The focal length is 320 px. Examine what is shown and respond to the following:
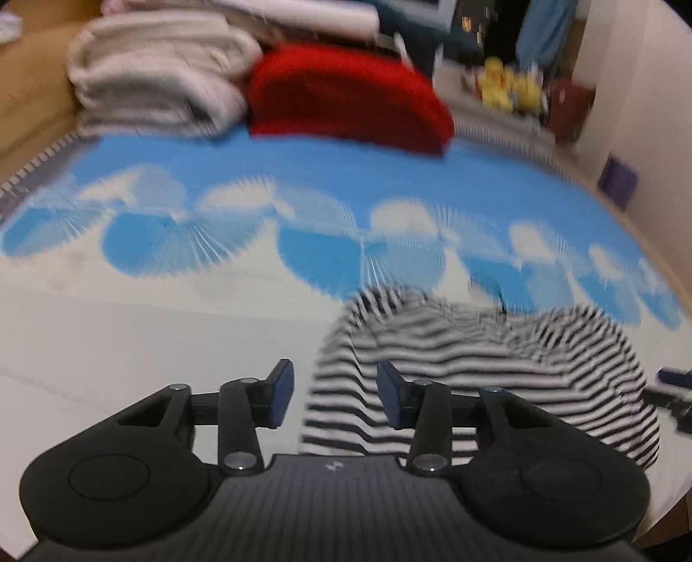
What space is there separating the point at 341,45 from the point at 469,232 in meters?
0.617

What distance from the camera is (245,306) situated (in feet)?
1.200

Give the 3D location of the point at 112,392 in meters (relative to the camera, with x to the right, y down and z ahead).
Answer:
(-0.227, 0.103, 0.253)

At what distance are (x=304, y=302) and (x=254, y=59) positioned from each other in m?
0.699

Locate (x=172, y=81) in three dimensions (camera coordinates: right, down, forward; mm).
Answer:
(-409, -514, 593)

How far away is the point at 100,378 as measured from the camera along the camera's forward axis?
259 mm

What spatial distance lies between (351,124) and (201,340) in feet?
2.267

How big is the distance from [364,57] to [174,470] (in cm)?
90.9

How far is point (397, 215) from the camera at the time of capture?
1.889 feet

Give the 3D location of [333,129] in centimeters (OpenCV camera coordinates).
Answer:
(-1.3, -42.6, 78.3)

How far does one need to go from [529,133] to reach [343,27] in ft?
3.537

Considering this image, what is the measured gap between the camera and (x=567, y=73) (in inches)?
50.57

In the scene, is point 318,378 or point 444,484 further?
point 318,378

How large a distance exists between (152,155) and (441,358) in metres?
0.726

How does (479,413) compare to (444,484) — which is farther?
(479,413)

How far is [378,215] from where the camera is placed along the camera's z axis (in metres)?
0.564

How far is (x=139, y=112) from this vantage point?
648 millimetres

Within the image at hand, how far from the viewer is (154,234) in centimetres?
43.0

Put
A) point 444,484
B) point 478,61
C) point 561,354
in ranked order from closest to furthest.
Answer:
1. point 444,484
2. point 561,354
3. point 478,61

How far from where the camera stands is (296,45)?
67.9cm

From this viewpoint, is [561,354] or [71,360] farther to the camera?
[561,354]

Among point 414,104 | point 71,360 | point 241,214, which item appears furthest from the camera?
point 414,104

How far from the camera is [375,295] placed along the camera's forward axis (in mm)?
366
